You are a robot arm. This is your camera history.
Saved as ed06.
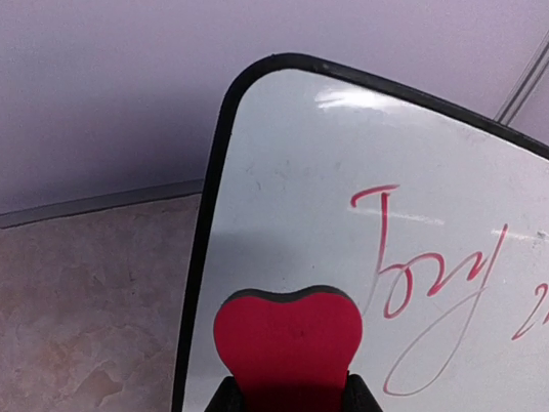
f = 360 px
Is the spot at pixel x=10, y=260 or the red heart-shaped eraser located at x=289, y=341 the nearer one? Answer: The red heart-shaped eraser located at x=289, y=341
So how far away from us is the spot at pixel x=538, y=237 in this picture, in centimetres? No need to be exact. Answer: Roughly 14 centimetres
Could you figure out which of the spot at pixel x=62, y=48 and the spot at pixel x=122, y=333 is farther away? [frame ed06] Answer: The spot at pixel x=122, y=333
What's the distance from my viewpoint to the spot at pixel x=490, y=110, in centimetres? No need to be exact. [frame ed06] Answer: Roughly 65 centimetres
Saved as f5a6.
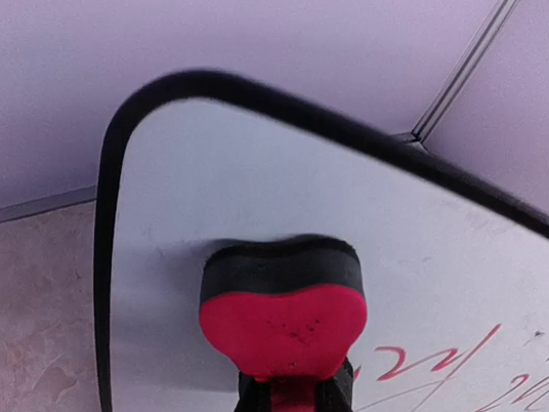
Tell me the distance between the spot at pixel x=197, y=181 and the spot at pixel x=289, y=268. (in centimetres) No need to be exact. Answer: Roughly 3 centimetres
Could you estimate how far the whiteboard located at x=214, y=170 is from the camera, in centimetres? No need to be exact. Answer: Roughly 7 centimetres
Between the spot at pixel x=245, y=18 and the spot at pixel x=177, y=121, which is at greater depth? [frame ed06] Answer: The spot at pixel x=177, y=121
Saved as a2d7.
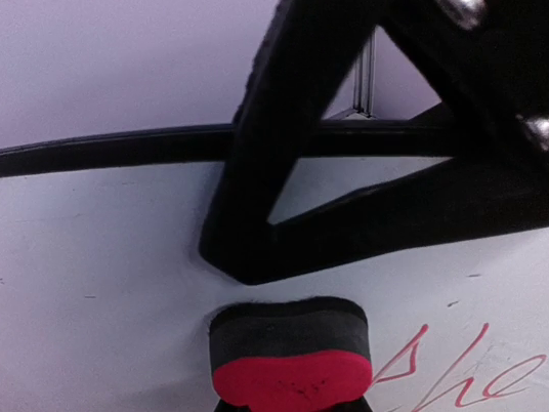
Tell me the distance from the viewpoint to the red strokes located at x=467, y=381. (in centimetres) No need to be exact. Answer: Roughly 10 centimetres
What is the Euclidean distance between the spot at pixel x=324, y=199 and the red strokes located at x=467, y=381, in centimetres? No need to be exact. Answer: Roughly 9 centimetres
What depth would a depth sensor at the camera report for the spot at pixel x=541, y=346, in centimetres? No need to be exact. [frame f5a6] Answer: Roughly 11 centimetres
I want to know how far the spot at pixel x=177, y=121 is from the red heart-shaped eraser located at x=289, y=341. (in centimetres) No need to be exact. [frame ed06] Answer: Roughly 34 centimetres
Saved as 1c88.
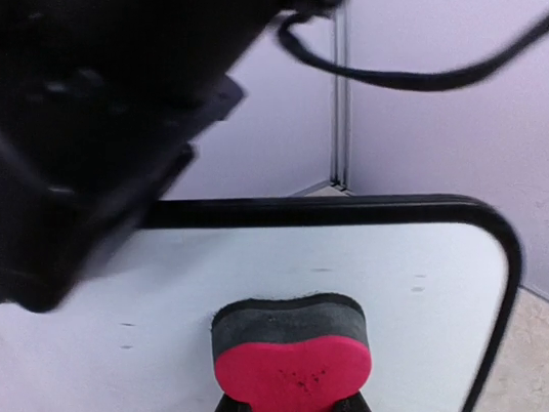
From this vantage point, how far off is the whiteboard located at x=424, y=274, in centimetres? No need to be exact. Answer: Roughly 8 centimetres
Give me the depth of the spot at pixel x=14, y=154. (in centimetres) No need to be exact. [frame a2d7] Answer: Roughly 7 centimetres
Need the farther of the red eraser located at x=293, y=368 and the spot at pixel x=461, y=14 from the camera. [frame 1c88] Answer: The spot at pixel x=461, y=14
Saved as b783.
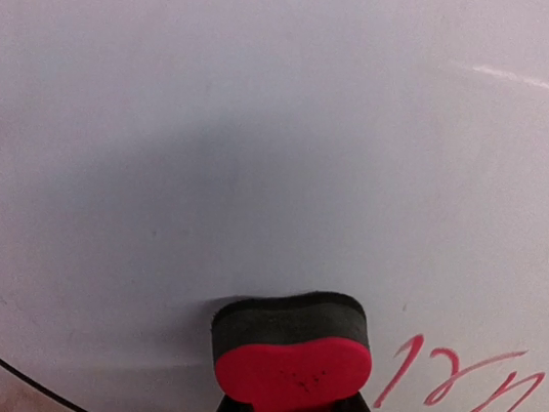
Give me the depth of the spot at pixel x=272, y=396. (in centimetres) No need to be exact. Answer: Roughly 7 centimetres
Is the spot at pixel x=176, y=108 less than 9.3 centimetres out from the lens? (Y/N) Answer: Y
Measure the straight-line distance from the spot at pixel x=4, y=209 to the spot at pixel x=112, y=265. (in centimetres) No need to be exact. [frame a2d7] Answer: Roughly 3 centimetres
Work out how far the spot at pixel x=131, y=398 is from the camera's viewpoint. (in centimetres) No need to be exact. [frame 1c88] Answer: Roughly 11 centimetres
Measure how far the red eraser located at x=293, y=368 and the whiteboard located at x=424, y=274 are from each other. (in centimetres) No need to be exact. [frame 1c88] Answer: Roughly 4 centimetres
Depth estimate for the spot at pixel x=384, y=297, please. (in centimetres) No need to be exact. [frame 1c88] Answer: Roughly 8 centimetres
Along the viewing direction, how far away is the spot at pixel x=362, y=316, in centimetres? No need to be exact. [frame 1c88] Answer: Roughly 8 centimetres
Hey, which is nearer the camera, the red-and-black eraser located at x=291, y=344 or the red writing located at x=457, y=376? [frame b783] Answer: The red-and-black eraser
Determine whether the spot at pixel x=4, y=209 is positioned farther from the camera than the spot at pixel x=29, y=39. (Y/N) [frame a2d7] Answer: N
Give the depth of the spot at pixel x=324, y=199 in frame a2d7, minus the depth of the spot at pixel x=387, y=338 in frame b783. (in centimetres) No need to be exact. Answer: -2 centimetres
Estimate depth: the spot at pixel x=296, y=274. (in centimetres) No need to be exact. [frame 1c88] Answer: Roughly 8 centimetres
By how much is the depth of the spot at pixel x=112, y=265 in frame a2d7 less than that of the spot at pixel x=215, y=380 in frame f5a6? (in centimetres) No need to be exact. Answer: 4 centimetres
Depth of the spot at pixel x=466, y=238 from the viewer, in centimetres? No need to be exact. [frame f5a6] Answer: Roughly 8 centimetres
